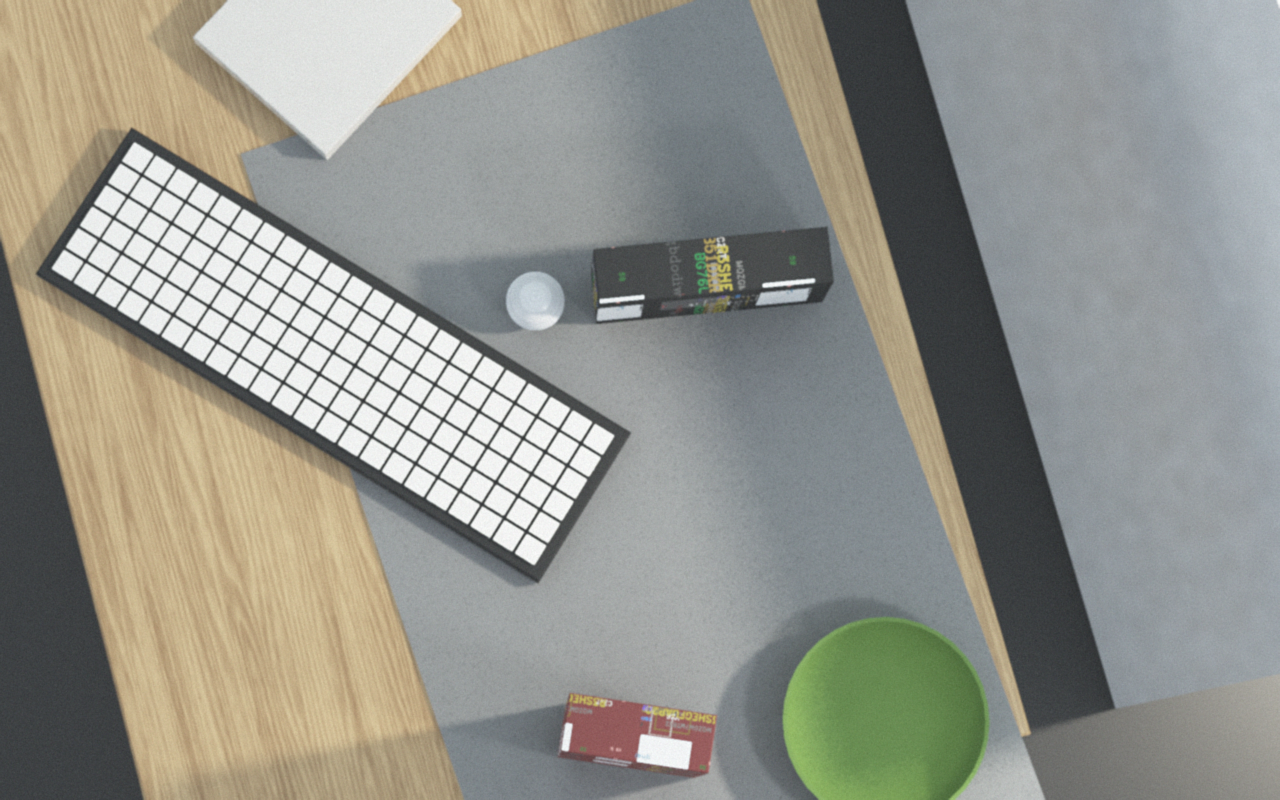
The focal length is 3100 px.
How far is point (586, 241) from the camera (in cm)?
230.5
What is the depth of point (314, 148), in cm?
230.3
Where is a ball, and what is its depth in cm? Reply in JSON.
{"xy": [535, 301], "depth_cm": 225.4}
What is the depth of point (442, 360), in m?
2.274
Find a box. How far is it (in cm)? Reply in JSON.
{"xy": [637, 736], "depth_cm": 208.0}
